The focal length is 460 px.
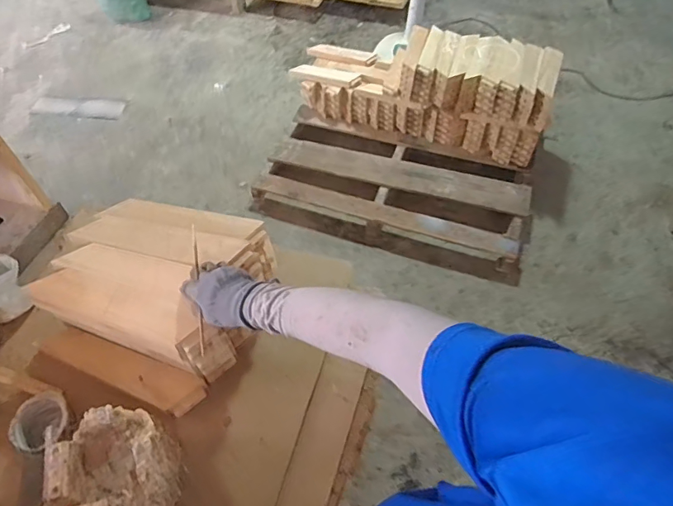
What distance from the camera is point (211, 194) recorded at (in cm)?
176.4

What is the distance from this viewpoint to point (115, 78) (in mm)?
2189

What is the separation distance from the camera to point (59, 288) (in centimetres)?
66.3

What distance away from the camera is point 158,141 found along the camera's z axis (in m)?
1.967

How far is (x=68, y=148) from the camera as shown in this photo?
1.989m

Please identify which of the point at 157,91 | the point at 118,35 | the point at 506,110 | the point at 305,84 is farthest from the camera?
the point at 118,35

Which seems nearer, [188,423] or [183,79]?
[188,423]

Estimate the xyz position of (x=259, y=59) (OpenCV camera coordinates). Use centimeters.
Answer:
(-40.2, -99.8, 229.2)

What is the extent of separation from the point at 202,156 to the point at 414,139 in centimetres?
88.8

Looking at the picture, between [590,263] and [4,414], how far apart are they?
5.609 feet

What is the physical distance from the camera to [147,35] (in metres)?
2.357

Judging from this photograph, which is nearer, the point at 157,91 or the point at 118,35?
the point at 157,91

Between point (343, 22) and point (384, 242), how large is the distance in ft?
4.633

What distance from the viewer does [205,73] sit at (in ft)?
7.167

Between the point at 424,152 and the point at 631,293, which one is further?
the point at 424,152

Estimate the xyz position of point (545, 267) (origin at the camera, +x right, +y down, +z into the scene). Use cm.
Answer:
(71.2, 4.5, 168.4)

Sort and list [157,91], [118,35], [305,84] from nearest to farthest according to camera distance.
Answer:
[305,84] → [157,91] → [118,35]

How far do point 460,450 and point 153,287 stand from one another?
0.500 metres

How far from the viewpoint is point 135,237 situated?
2.313 ft

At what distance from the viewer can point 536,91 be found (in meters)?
1.580

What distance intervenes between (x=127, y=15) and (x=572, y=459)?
288.6 cm

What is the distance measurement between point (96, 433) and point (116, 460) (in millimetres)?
44

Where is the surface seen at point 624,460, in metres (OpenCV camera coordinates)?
(0.120, 0.087, 0.213)
